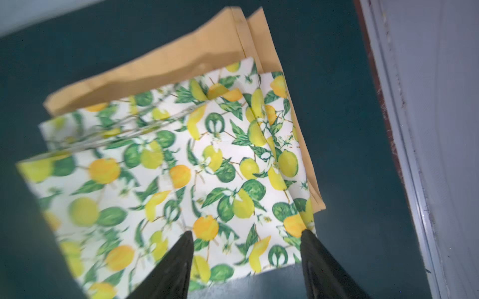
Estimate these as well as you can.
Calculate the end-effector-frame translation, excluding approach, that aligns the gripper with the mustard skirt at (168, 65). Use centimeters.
Move the gripper 7.6cm left and 7.9cm up.
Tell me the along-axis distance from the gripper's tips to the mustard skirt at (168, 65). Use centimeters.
About 12.9cm, forward only.
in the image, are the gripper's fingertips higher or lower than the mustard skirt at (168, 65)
In the image, the gripper's fingertips appear lower than the mustard skirt at (168, 65).
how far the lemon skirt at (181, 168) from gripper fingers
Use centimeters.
Something like 9.4cm.
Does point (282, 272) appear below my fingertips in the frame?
Yes.
